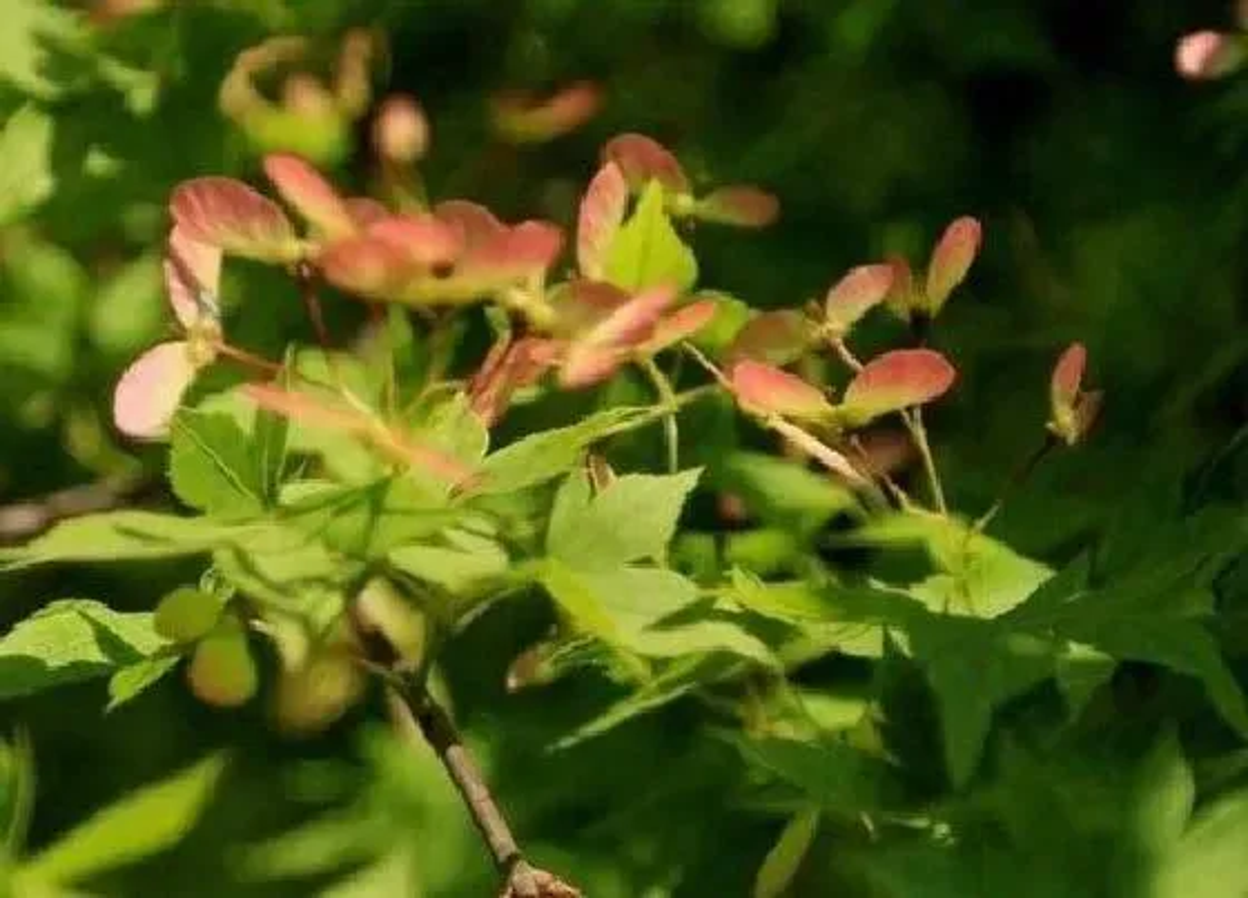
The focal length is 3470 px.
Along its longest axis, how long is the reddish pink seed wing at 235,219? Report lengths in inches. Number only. 0.6
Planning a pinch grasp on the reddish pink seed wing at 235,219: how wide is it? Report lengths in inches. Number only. 0.3
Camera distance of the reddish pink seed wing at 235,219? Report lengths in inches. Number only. 15.0
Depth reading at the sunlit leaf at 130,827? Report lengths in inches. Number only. 16.7
